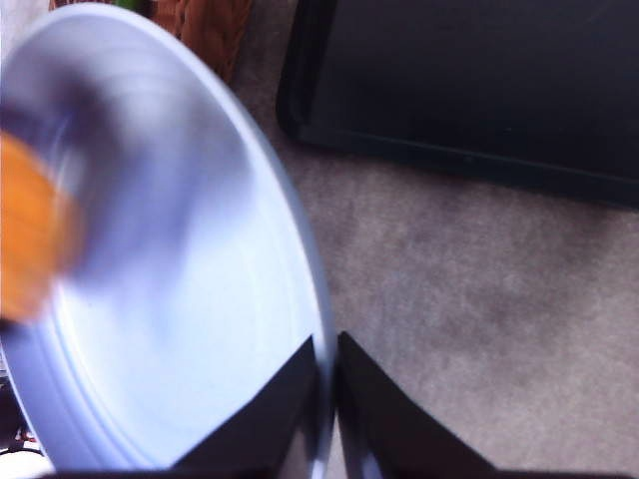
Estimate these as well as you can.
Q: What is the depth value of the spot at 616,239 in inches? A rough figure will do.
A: 7
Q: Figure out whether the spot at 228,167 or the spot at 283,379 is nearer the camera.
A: spot at 283,379
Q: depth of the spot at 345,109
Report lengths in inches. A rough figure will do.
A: 10
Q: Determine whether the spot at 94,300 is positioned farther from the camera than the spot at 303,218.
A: Yes.
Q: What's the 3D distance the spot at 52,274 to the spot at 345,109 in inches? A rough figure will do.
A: 7
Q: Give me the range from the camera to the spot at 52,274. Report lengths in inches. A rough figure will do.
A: 8
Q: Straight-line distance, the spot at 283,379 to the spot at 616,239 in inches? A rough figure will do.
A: 6
